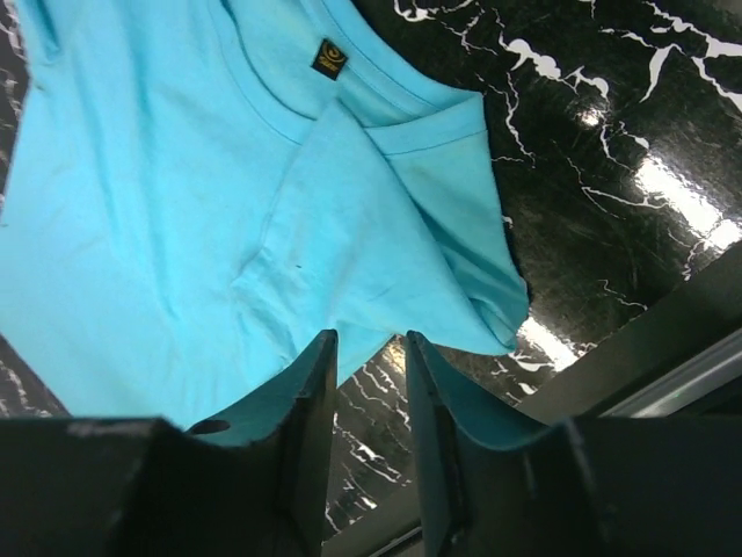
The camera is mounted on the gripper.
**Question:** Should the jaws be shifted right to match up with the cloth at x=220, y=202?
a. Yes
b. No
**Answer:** b

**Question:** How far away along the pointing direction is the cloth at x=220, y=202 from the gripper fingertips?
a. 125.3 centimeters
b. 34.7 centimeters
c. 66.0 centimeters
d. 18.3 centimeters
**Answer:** d

